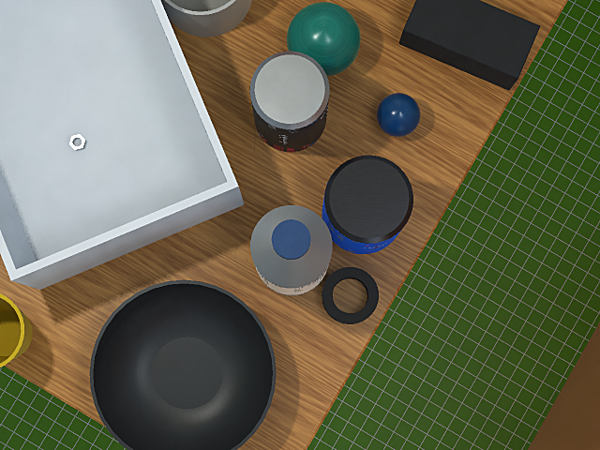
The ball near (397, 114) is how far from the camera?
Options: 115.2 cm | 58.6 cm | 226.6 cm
115.2 cm
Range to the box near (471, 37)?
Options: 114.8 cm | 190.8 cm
114.8 cm
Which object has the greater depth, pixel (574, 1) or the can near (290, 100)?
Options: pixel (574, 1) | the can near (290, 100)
pixel (574, 1)
